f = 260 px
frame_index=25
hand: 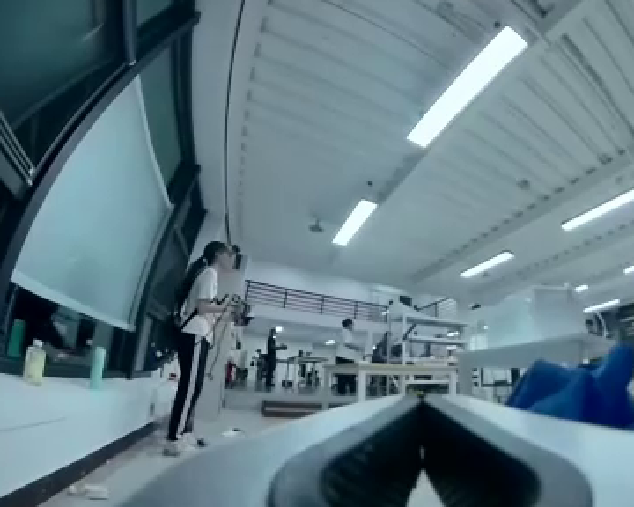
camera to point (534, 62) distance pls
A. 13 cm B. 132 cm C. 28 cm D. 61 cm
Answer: B.
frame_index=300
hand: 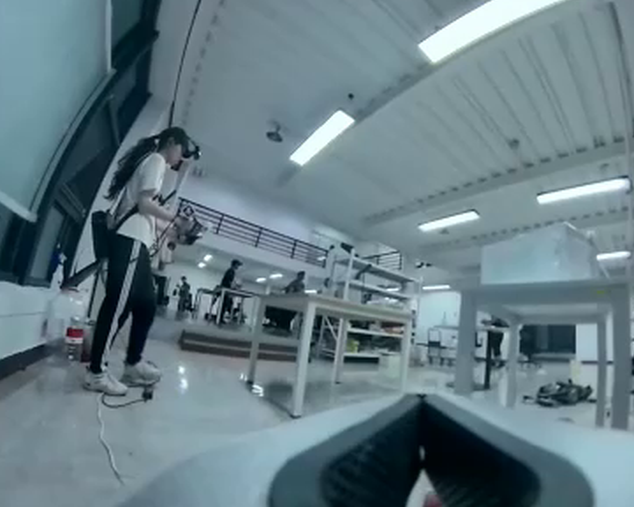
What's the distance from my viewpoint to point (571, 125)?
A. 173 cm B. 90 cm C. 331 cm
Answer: A.
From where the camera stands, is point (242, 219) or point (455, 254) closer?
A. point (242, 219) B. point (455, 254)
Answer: B.
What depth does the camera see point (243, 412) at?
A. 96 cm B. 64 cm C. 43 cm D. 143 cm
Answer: D.
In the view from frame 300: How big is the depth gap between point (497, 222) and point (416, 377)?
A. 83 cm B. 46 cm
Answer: A.
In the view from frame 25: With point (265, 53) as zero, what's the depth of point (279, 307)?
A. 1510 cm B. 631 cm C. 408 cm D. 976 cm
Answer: C.
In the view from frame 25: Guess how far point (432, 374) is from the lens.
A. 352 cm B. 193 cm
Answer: B.
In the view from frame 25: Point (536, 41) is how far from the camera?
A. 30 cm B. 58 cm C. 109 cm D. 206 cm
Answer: C.
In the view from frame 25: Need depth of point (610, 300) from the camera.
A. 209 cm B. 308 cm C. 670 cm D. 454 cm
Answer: B.
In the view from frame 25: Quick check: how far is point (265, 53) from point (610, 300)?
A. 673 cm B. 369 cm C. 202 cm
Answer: A.
